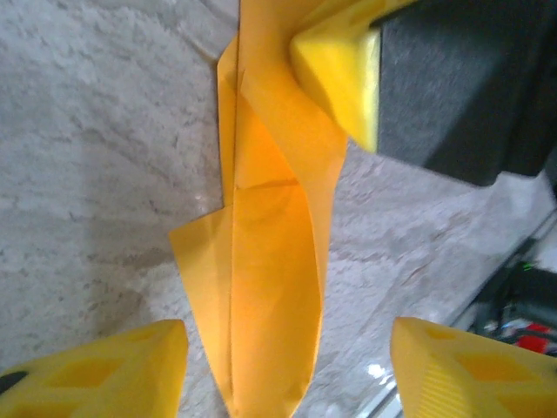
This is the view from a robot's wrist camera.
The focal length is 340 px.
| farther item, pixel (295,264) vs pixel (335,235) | pixel (335,235) |
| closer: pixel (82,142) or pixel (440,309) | pixel (82,142) |
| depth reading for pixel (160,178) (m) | 0.09 |
